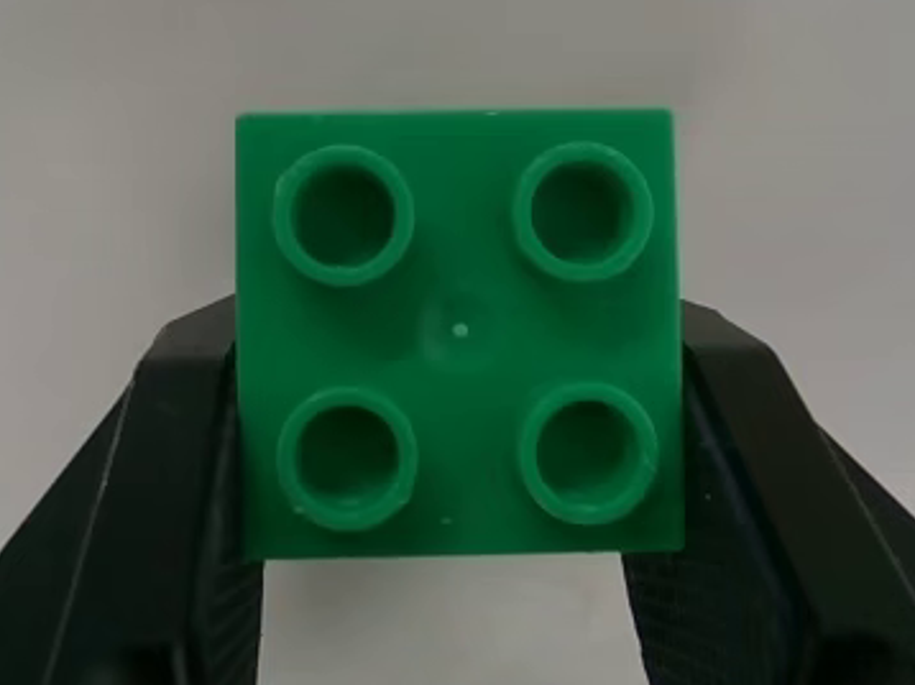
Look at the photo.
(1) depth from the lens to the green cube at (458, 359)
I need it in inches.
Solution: 2.9 inches
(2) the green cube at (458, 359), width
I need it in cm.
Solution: 3.2 centimetres
